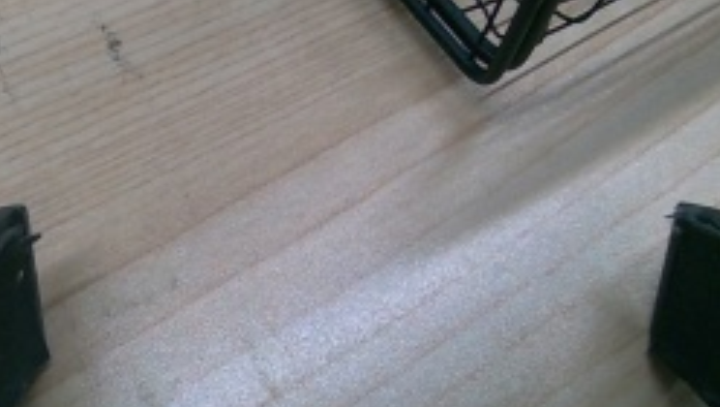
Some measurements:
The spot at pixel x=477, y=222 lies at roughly eleven centimetres from the camera.
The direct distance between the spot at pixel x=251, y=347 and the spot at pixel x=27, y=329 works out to three centimetres.
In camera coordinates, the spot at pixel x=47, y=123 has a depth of eleven centimetres.
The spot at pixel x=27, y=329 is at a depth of eight centimetres.
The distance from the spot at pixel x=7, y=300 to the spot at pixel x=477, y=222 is seven centimetres.
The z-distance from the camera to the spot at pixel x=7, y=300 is seven centimetres.
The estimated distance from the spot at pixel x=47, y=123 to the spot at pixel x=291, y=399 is seven centimetres.
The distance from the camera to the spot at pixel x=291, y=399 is nine centimetres.
